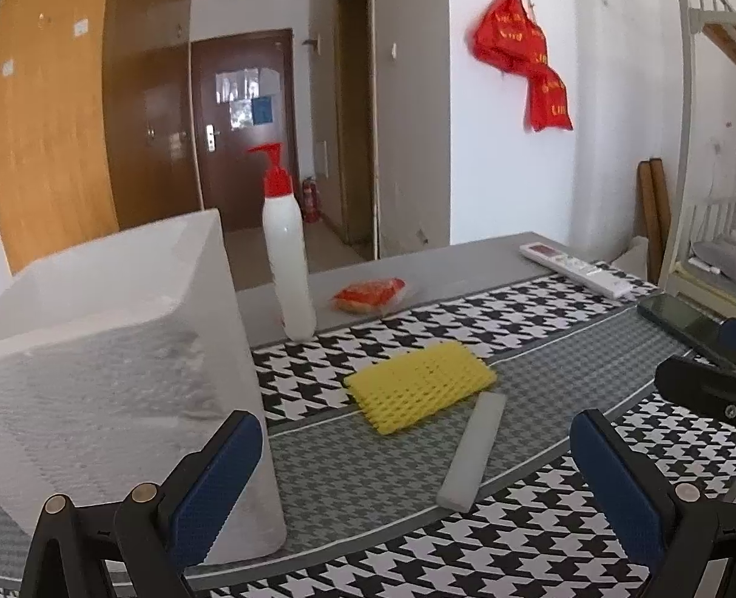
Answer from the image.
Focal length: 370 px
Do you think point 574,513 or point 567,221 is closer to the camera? point 574,513
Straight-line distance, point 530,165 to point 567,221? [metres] 0.40
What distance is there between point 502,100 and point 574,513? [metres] 1.50
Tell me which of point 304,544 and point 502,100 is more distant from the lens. point 502,100
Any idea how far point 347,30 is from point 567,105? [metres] 1.77
